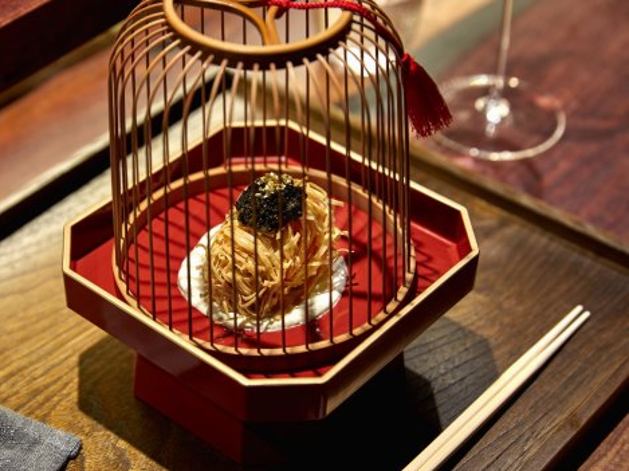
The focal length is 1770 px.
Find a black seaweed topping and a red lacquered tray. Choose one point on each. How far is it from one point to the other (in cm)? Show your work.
Black seaweed topping: at (270, 203), depth ≈ 96.9 cm
Red lacquered tray: at (272, 388), depth ≈ 93.7 cm
Offset across the image ≈ 9.8 cm
Depth offset = 96.9 - 93.7 = 3.2 cm
Distance = √(offset across the image² + depth offset²) = √(9.8² + 3.2²) = 10.3 cm
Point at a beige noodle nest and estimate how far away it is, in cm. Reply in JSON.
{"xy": [274, 260], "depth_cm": 97.6}
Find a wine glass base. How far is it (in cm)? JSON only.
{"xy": [499, 118], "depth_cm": 145.6}
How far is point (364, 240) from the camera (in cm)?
104.7
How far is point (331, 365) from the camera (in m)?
0.97
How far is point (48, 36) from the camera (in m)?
1.09
